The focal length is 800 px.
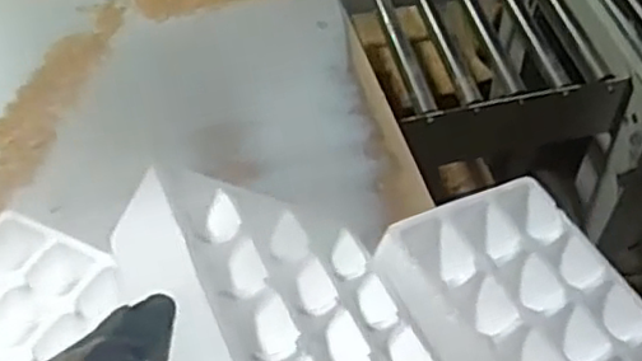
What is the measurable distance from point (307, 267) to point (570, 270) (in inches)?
10.46

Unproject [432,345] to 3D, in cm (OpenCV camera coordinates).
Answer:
(8.6, 12.8, 60.8)

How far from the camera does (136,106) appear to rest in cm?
104.5

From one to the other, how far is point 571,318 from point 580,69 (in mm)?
767

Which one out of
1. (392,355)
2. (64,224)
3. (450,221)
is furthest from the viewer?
(64,224)

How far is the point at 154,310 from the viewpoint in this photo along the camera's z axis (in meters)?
0.471

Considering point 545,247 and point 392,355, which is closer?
point 392,355

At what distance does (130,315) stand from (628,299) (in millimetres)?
432

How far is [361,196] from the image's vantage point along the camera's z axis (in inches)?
35.93

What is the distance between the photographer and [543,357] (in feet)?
2.028

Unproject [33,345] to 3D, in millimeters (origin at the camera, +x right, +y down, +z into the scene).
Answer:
(-255, 149, 736)

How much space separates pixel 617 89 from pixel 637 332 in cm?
64.8

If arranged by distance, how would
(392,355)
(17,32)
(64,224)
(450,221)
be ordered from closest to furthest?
1. (392,355)
2. (450,221)
3. (64,224)
4. (17,32)

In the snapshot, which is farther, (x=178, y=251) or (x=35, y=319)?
(x=35, y=319)

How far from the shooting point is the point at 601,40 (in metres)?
1.244

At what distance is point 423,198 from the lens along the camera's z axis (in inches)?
36.69

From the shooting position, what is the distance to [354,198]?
910mm

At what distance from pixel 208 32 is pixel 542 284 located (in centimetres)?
64.6

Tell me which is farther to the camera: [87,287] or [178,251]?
[87,287]

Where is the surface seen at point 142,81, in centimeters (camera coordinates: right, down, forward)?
(-22.8, -12.5, 107.4)

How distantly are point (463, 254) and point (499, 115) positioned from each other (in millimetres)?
963

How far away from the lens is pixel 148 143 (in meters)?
1.002

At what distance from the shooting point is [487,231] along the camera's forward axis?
70.6 centimetres
